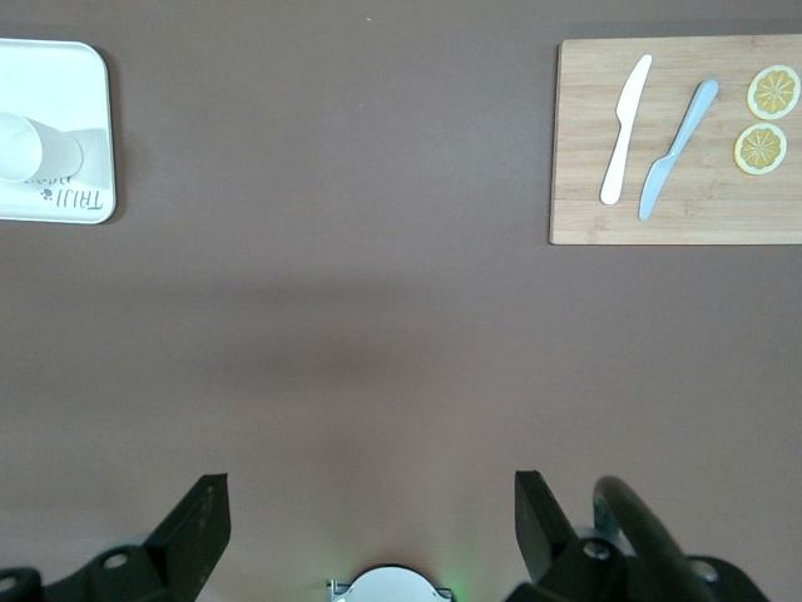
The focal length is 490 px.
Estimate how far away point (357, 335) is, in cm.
65.6
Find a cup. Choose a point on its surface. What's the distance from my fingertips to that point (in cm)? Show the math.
Where the fingertips would meet: at (371, 479), depth ≈ 16.4 cm
Cup: at (38, 151), depth ≈ 58.7 cm
Ahead = object depth − fingertip depth = 58.7 − 16.4 = 42.3 cm
Right of the fingertips ≈ -43.6 cm
Down from the fingertips ≈ -24.5 cm
Straight-line distance = √(ahead² + right² + down²) = √(42.3² + (-43.6)² + (-24.5)²) = 65.5 cm
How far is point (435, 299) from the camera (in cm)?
64.2
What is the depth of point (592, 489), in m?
0.68
